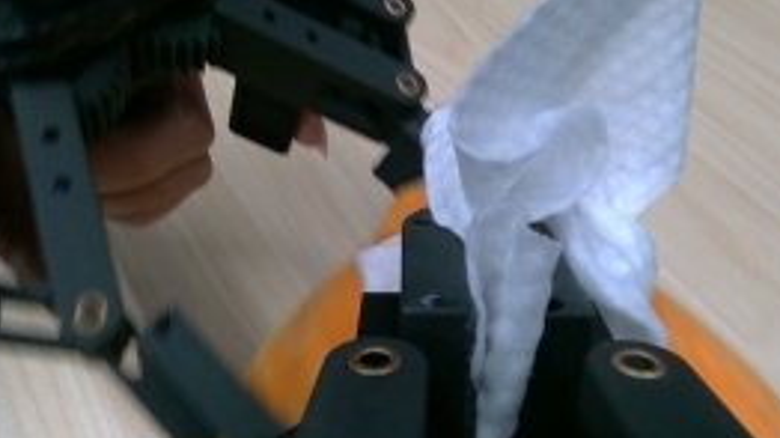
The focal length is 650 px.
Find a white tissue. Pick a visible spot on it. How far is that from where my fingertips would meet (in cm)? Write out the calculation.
Where the fingertips would meet: pixel (454, 258), depth ~ 11.2 cm
White tissue: pixel (555, 141), depth ~ 9.4 cm
Forward = object depth - fingertip depth = 9.4 - 11.2 = -1.8 cm
Right of the fingertips ~ 1.3 cm
Down from the fingertips ~ -1.8 cm
Total distance = sqrt(forward**2 + right**2 + down**2) = sqrt((-1.8)**2 + 1.3**2 + (-1.8)**2) = 2.9 cm
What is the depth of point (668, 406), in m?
0.063
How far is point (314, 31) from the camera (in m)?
0.142
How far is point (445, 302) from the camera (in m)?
0.078
